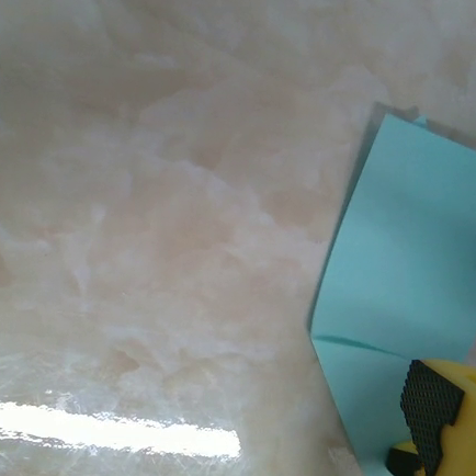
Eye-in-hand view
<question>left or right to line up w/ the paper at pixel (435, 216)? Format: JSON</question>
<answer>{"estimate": "right"}</answer>
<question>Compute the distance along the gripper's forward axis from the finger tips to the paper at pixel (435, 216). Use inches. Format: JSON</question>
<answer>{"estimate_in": 4.5}</answer>
